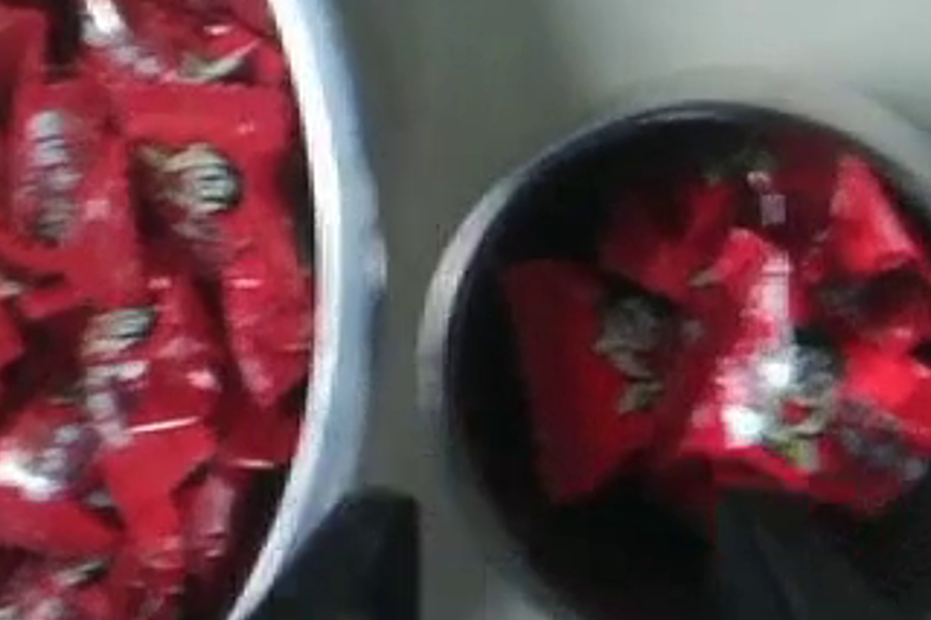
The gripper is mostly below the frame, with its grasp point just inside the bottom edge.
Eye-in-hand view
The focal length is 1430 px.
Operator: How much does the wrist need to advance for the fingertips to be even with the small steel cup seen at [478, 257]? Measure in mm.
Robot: Still 45 mm.
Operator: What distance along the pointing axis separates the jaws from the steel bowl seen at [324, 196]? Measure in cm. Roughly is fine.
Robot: I'd say 9 cm.
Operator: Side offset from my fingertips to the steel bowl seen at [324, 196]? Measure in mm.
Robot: That's 34 mm left.
